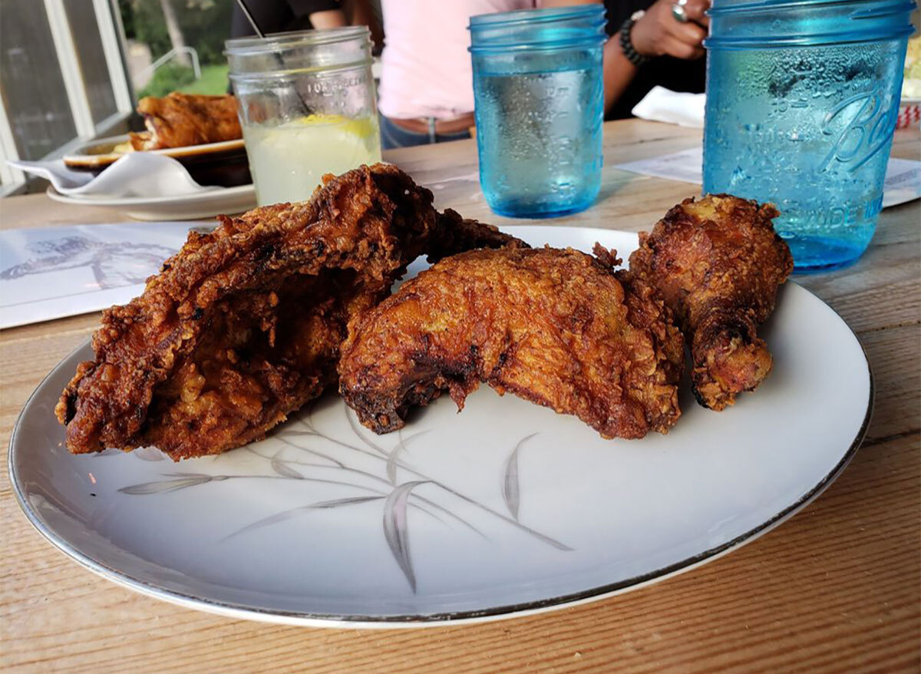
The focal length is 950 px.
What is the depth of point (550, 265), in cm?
34.6
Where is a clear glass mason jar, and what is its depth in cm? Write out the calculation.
Pixel: (539, 107)
Edges: (539, 10), (539, 216)
Size in the image = 216 - 10 = 206 px
Actual size ≈ 12.4 cm
Depth = focal length × actual size / size in the image = 950 × 12.4 / 206 = 57.2 cm
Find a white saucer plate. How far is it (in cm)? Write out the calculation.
Pixel: (454, 490)
Edges: (54, 541), (860, 438)
Size in the image = √((860 - 54)² + (541 - 438)²) = 813 px
Actual size ≈ 25.6 cm
Depth = focal length × actual size / size in the image = 950 × 25.6 / 813 = 29.9 cm
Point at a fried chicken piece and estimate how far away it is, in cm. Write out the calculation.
Pixel: (254, 315)
Edges: (70, 440), (431, 193)
Size in the image = √((431 - 70)² + (440 - 193)²) = 437 px
Actual size ≈ 15.6 cm
Depth = focal length × actual size / size in the image = 950 × 15.6 / 437 = 33.9 cm
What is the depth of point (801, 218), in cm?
46.1
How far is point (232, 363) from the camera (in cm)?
34.6
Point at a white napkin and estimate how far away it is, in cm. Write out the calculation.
Pixel: (119, 178)
Edges: (8, 163), (222, 187)
Size in the image = √((222 - 8)² + (187 - 163)²) = 215 px
Actual size ≈ 14.2 cm
Depth = focal length × actual size / size in the image = 950 × 14.2 / 215 = 62.7 cm
